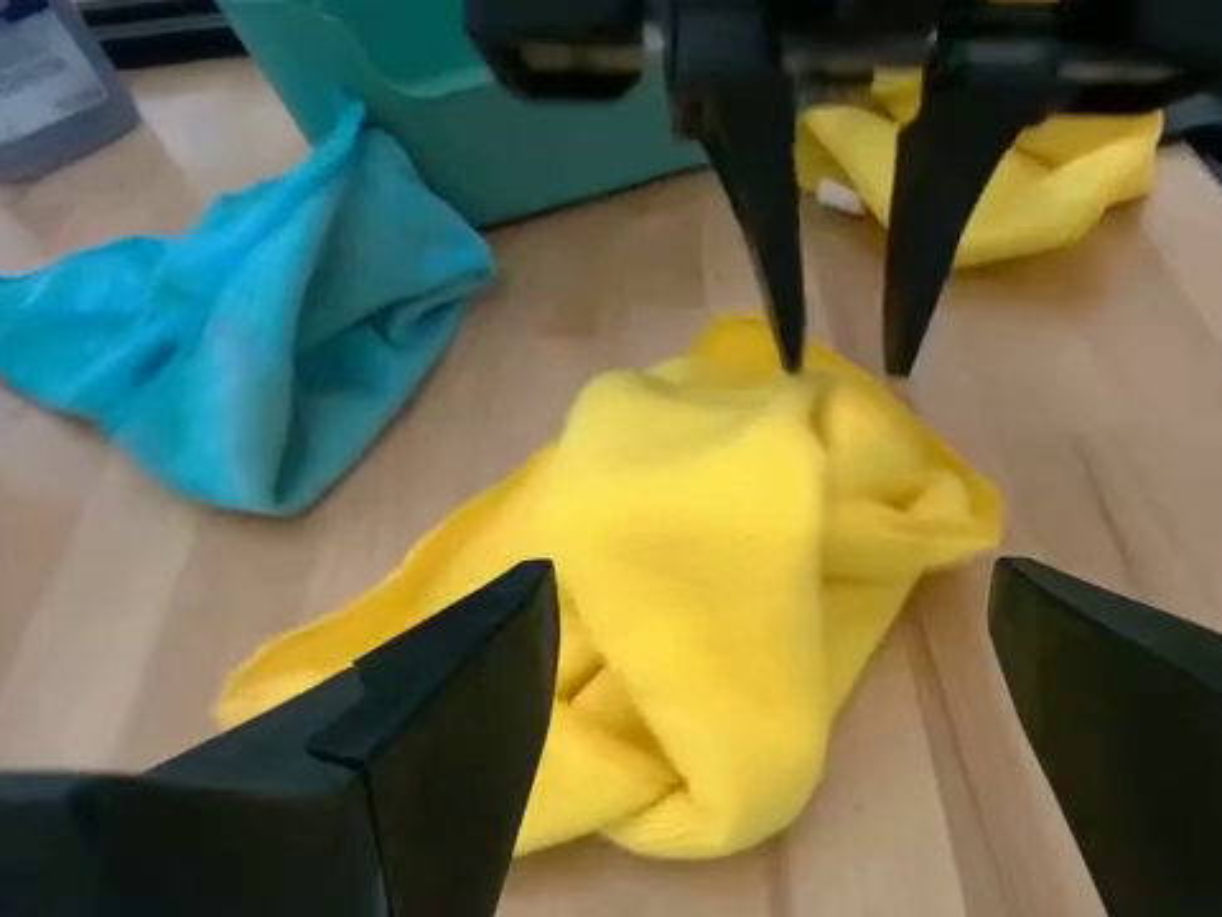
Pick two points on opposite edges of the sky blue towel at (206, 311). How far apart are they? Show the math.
Actual size: about 14.4 cm
Edge pixels: (108, 433), (360, 122)
Size in the image = sqrt((360 - 108)^2 + (433 - 122)^2) = 400 px
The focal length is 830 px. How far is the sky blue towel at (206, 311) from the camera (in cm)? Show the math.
Depth = focal length * actual size / size in the image = 830 * 14.4 / 400 = 29.9 cm
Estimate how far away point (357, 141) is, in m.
0.307
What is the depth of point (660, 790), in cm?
19.7
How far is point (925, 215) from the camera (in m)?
0.214
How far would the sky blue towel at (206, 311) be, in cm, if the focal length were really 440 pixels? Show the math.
Depth = focal length * actual size / size in the image = 440 * 14.4 / 400 = 15.8 cm
